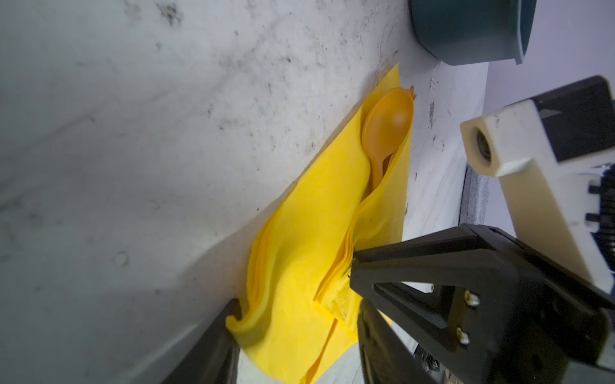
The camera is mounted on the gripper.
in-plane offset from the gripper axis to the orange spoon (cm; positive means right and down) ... [+6, -6]
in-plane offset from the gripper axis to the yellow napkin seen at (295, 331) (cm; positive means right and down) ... [+0, +3]
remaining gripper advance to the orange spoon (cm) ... 8
